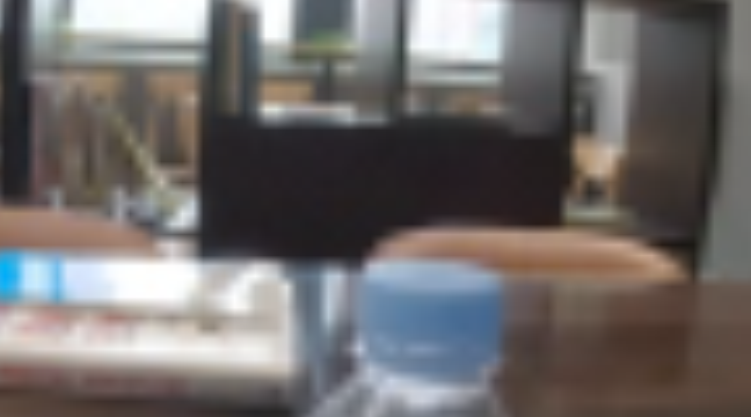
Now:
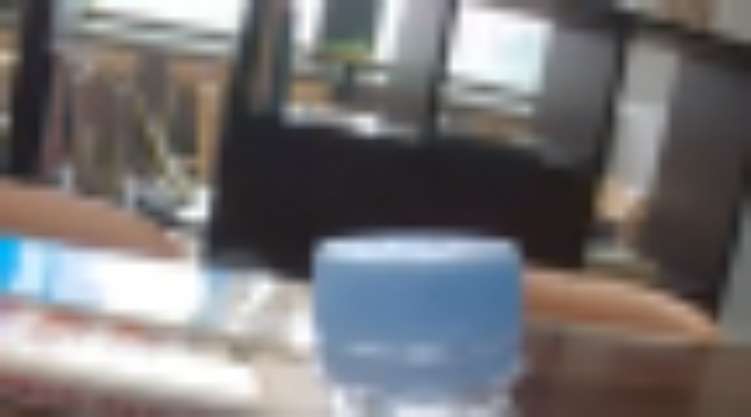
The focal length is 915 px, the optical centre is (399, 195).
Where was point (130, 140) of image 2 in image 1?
[111, 156]
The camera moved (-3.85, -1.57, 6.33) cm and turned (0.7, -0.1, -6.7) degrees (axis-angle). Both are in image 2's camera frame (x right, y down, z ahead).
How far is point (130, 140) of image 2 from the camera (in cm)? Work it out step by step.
Match in image 1: (111, 156)
Lens distortion: too large to triangulate
Depth by eye ≈ 170.5 cm
